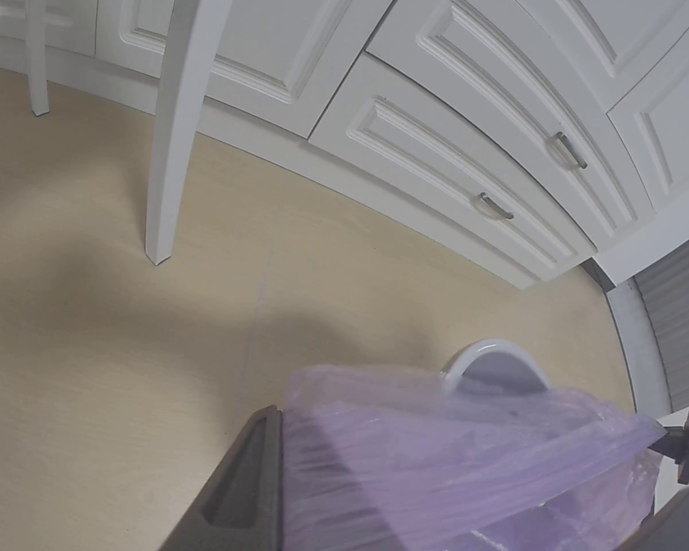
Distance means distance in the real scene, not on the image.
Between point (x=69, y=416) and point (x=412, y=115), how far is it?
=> ~611 mm
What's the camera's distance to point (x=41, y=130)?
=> Looks like 285 mm.
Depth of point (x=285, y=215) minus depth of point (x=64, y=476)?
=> by 321 mm
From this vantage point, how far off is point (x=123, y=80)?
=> Approximately 356 mm.
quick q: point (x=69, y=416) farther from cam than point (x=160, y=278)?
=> no
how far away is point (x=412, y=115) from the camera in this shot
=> About 444 mm.
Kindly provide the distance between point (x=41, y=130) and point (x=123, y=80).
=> Roughly 168 mm.
